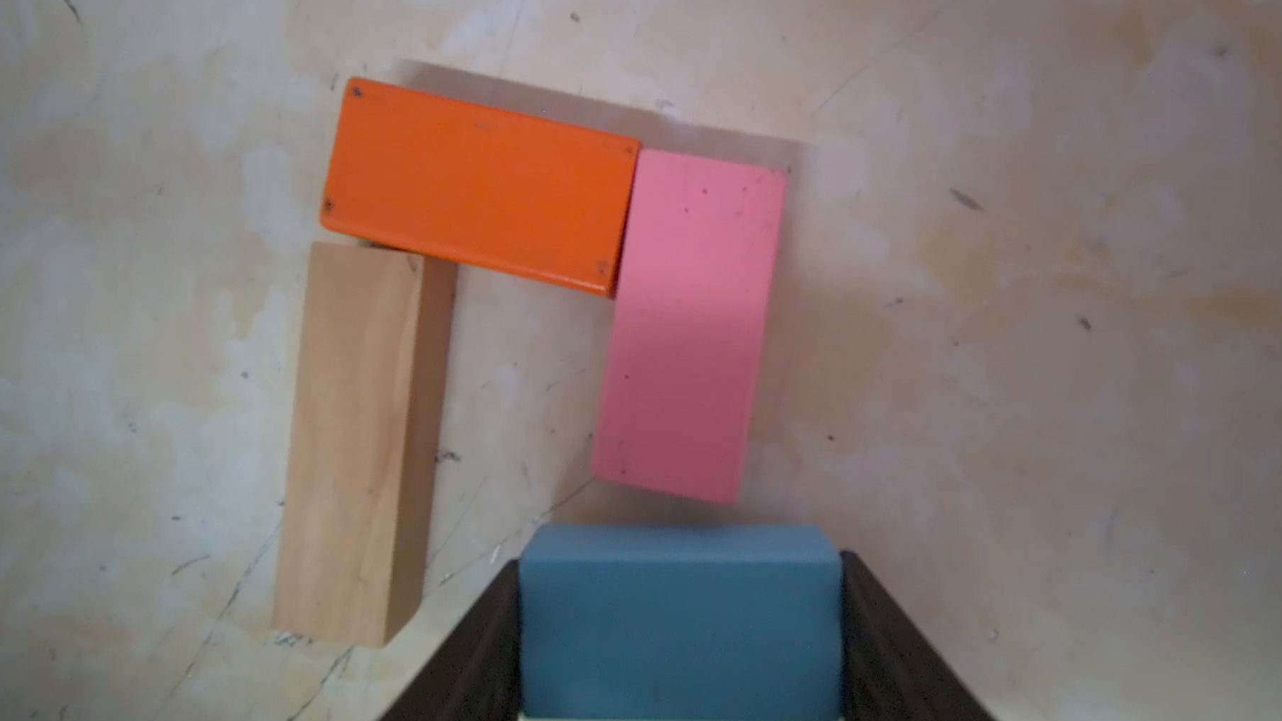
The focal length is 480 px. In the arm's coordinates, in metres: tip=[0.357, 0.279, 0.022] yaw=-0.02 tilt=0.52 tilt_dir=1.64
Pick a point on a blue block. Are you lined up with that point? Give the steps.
Blue block: at (681, 622)
Going straight down, the gripper lands at: (671, 593)
Gap right in the picture ≈ 0.003 m
Gap up in the picture ≈ 0.002 m
Picture right, in the arm's axes = (cos(yaw), sin(yaw)) = (cos(-0.02), sin(-0.02)) = (1.000, -0.020)
Picture up, in the arm's axes = (-sin(yaw), cos(yaw)) = (0.020, 1.000)
Move = gap right * picture right + gap up * picture up = 0.003 * (1.000, -0.020) + 0.002 * (0.020, 1.000) = (0.003, 0.002) m
New position = tip + move = (0.357, 0.279) + (0.003, 0.002) = (0.360, 0.281) m
Length of the move = sqrt(0.003^2 + 0.002^2) = 0.004 m
Lined up (within 0.02 m)? 0.004 < 0.02, so yes
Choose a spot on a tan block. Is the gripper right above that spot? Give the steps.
Tan block: at (359, 440)
Going straight down, the gripper lands at: (671, 593)
Gap right in the picture ≈ -0.064 m
Gap up in the picture ≈ 0.028 m
Picture right, in the arm's axes = (cos(yaw), sin(yaw)) = (cos(-0.02), sin(-0.02)) = (1.000, -0.020)
Picture up, in the arm's axes = (-sin(yaw), cos(yaw)) = (0.020, 1.000)
Move = gap right * picture right + gap up * picture up = -0.064 * (1.000, -0.020) + 0.028 * (0.020, 1.000) = (-0.063, 0.029) m
New position = tip + move = (0.357, 0.279) + (-0.063, 0.029) = (0.294, 0.308) m
Length of the move = sqrt((-0.063)^2 + 0.029^2) = 0.069 m
Lined up (within 0.02 m)? 0.069 >= 0.02, so no
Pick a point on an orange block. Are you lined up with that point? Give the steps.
Orange block: at (478, 185)
Going straight down, the gripper lands at: (671, 593)
Gap right in the picture ≈ -0.038 m
Gap up in the picture ≈ 0.075 m
Picture right, in the arm's axes = (cos(yaw), sin(yaw)) = (cos(-0.02), sin(-0.02)) = (1.000, -0.020)
Picture up, in the arm's axes = (-sin(yaw), cos(yaw)) = (0.020, 1.000)
Move = gap right * picture right + gap up * picture up = -0.038 * (1.000, -0.020) + 0.075 * (0.020, 1.000) = (-0.036, 0.076) m
New position = tip + move = (0.357, 0.279) + (-0.036, 0.076) = (0.321, 0.355) m
Length of the move = sqrt((-0.036)^2 + 0.076^2) = 0.084 m
Lined up (within 0.02 m)? 0.084 >= 0.02, so no
